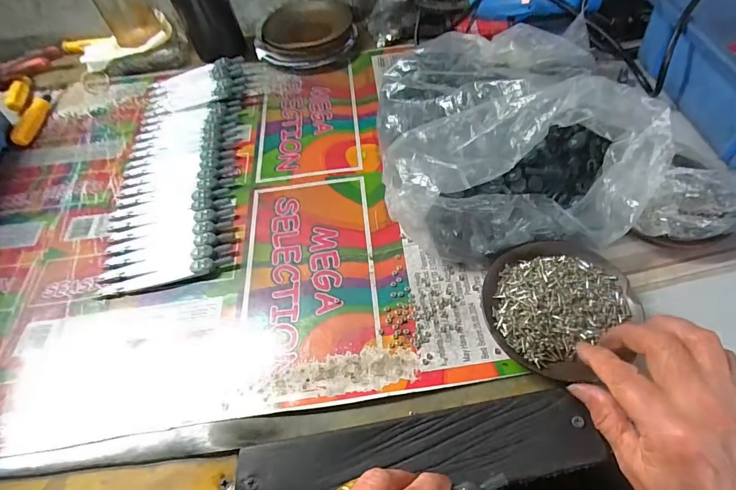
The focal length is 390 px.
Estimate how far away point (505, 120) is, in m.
0.328
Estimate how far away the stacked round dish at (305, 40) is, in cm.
51.8
